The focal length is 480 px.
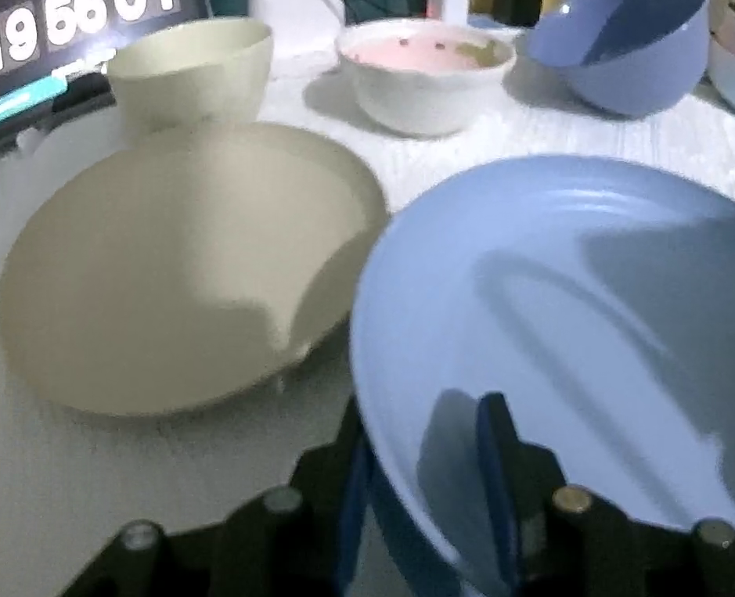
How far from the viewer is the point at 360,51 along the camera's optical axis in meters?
0.315

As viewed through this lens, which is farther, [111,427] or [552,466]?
[111,427]

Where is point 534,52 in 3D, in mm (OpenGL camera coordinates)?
(132, 203, -340)

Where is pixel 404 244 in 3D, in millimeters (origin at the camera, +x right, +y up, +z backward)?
(12, 17, -154)

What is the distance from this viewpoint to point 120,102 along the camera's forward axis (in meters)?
0.262

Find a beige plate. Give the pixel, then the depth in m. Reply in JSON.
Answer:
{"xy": [185, 271], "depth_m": 0.222}

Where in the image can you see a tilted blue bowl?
(623,44)

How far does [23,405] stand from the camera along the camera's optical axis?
0.559 ft

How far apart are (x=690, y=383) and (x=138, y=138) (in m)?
0.365

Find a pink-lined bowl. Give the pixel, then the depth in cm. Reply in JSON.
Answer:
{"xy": [426, 74], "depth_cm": 24.6}

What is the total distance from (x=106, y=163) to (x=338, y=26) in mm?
268

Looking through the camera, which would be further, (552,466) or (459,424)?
(459,424)

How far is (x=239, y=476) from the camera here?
0.511 ft

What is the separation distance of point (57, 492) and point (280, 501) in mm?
133

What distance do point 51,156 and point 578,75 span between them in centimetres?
40.5

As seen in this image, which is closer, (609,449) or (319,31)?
(609,449)

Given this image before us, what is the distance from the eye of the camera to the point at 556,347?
15.7 centimetres

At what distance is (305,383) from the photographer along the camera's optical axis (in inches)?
7.14

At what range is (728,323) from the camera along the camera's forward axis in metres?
0.153

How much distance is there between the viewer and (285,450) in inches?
6.41

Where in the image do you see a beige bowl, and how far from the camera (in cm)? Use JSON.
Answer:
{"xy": [191, 70], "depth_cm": 24.1}
